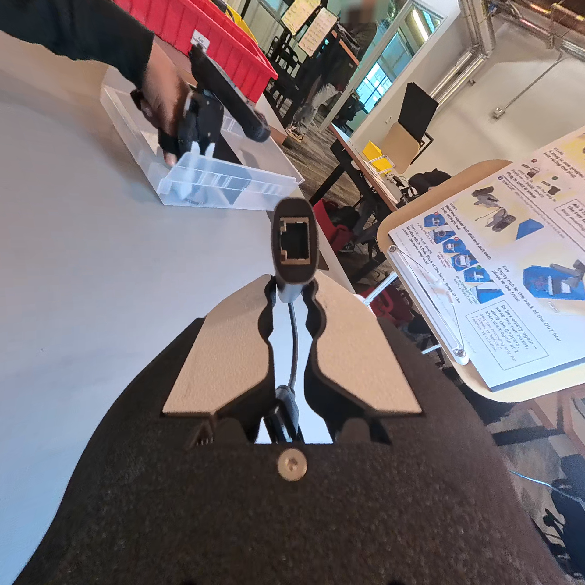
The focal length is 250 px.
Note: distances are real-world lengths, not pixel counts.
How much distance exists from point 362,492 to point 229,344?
0.177ft

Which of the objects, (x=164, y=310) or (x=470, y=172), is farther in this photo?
(x=470, y=172)

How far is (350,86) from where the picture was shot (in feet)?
15.56

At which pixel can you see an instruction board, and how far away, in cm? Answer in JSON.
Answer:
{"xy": [494, 272], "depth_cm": 36.1}

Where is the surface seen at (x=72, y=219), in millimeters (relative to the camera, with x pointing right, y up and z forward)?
(-252, 84, 282)

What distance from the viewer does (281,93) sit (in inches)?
127.18

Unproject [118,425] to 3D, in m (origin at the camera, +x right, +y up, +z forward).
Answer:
(-0.043, -0.032, 0.060)

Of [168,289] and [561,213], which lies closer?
[168,289]

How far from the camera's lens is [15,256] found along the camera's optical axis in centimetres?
23.0

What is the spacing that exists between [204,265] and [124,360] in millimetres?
168

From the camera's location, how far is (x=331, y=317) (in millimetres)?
95

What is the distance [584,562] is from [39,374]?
7.957 ft

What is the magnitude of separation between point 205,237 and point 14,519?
1.113ft

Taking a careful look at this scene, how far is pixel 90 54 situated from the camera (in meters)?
0.28

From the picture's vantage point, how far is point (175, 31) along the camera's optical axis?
60.5 cm

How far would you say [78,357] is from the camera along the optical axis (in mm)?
216

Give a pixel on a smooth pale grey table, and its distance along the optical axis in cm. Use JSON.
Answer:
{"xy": [95, 285], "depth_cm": 25.8}

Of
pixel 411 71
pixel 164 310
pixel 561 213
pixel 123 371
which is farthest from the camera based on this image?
pixel 411 71

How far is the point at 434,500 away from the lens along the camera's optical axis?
0.146 feet
